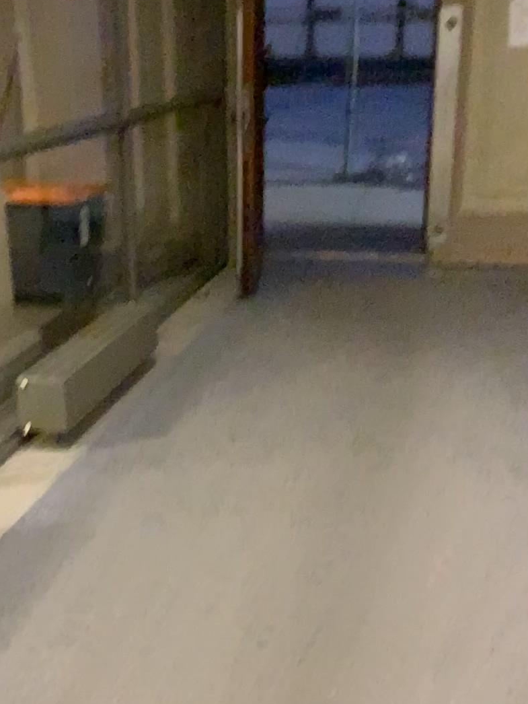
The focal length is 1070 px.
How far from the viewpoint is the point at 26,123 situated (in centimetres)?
474

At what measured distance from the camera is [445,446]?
3869 millimetres

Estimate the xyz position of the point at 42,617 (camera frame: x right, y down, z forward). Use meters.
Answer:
(-0.58, 0.70, 2.75)

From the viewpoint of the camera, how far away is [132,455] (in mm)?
3770

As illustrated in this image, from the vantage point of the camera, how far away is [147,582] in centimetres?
293

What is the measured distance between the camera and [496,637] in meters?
2.70

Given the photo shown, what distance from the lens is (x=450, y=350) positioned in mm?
4891

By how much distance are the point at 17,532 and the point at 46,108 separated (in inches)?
91.3

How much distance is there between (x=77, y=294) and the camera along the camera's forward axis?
491cm

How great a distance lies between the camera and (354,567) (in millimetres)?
3040

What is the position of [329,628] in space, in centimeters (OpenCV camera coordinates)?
(17, 71, 274)

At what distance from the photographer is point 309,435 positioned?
13.0ft

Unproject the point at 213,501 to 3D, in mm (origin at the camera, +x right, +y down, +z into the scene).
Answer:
(-162, 483, 3428)
